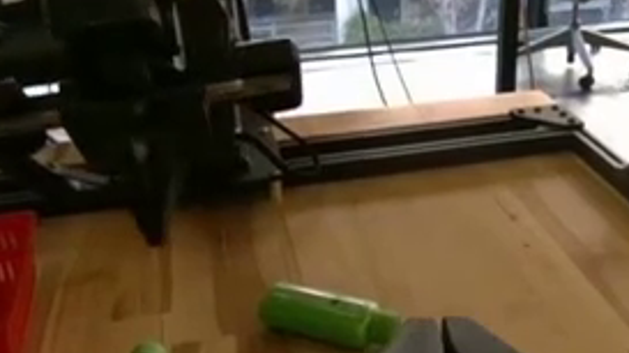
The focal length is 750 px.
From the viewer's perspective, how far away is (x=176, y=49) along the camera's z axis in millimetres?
411

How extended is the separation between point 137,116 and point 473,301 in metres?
0.28

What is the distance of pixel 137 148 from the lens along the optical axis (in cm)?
40.7

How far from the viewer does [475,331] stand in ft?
0.32

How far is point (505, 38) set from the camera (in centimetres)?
267.4

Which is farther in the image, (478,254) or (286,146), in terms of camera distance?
(286,146)

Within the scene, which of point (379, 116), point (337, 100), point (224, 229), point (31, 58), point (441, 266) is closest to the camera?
point (441, 266)

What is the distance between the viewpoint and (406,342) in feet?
0.30

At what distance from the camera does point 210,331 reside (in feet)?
1.74

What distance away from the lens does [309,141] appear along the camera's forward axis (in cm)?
78.4

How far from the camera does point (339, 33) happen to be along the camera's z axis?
3.71 m

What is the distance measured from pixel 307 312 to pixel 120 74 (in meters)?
0.20

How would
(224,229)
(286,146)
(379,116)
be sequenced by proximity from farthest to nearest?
(379,116), (286,146), (224,229)

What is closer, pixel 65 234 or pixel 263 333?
pixel 263 333

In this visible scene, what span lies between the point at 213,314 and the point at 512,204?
0.958ft

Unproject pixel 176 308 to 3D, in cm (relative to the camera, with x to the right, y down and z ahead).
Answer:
(-10.1, 9.8, 56.0)

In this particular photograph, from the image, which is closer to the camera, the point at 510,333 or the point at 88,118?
the point at 88,118

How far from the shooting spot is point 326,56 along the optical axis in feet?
12.21

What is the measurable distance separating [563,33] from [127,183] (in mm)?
3418

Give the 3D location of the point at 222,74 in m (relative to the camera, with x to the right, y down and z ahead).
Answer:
(-0.049, -0.055, 0.417)

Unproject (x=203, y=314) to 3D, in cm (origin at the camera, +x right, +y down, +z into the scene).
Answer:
(-7.9, 10.1, 54.9)

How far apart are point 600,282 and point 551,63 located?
3270 mm

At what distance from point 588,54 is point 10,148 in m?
3.44
